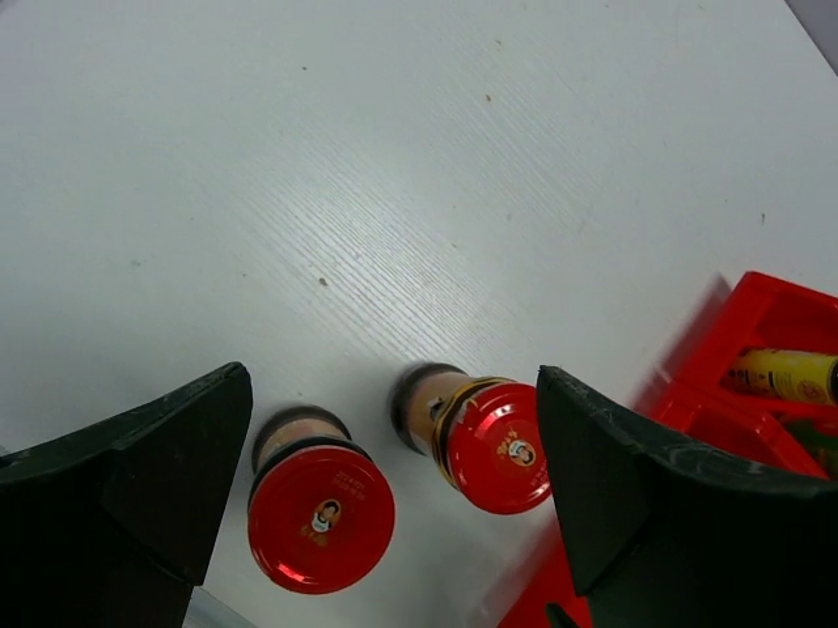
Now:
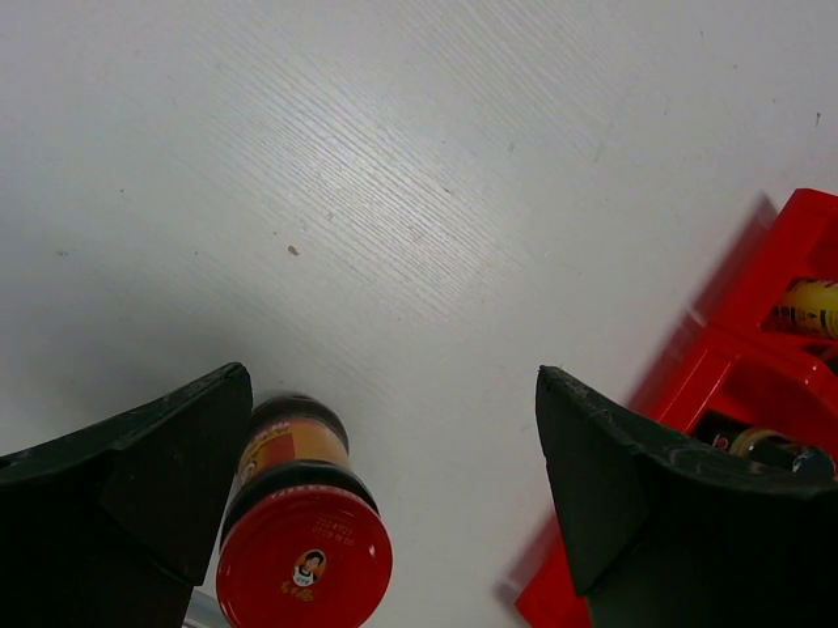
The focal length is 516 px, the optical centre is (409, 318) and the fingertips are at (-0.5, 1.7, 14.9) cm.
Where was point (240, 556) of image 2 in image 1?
[267, 504]
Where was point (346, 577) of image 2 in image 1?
[356, 527]
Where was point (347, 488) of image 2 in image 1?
[361, 454]
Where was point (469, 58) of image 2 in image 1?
[478, 144]
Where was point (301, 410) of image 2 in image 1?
[316, 413]
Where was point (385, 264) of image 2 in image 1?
[398, 302]
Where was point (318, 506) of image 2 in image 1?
[338, 462]
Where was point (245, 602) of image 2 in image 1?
[269, 541]
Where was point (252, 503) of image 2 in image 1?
[281, 457]
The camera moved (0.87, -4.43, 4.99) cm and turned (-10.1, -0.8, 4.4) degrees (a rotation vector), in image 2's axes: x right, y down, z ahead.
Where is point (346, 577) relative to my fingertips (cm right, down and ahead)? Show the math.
Same point in image 1: (356, 527)
Lens distortion: small
With the camera's turn undone = (356, 527) rotated by (10.1, 0.8, -4.4) degrees = (378, 430)
Disparity in y = 430 - 577 = -147 px
Pixels from centre = 430 - 318 = 112 px
Depth = (focal length * move down - pixels from centre * move ahead) / disparity = (516 * (-4.43) - 112 * 4.99) / (-147) = (-2285.88 - 558.88) / (-147) = -2844.76 / (-147) = 19.4 cm
Right of the camera = (x - centre x) * depth / focal length = (346 - 409) * 19.4 / 516 = -2.4 cm
Down from the camera = (y - centre y) * depth / focal length = (577 - 318) * 19.4 / 516 = 9.7 cm
Offset = (right, down, depth) - fingertips = (-2.4, 9.7, 19.4) - (-0.5, 1.7, 14.9) = (-1.9, 8.0, 4.5) cm
Between the fingers? no
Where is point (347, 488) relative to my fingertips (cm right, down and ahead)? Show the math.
Same point in image 1: (361, 454)
Lens distortion: small
With the camera's turn undone = (361, 454) rotated by (10.1, 0.8, -4.4) degrees = (376, 363)
Disparity in y = 363 - 488 = -125 px
Pixels from centre = 363 - 318 = 45 px
Depth = (focal length * move down - pixels from centre * move ahead) / disparity = (516 * (-4.43) - 45 * 4.99) / (-125) = (-2285.88 - 224.55) / (-125) = -2510.43 / (-125) = 20.1 cm
Right of the camera = (x - centre x) * depth / focal length = (347 - 409) * 20.1 / 516 = -2.4 cm
Down from the camera = (y - centre y) * depth / focal length = (488 - 318) * 20.1 / 516 = 6.6 cm
Offset = (right, down, depth) - fingertips = (-2.4, 6.6, 20.1) - (-0.5, 1.7, 14.9) = (-1.9, 4.9, 5.2) cm
Between the fingers? no
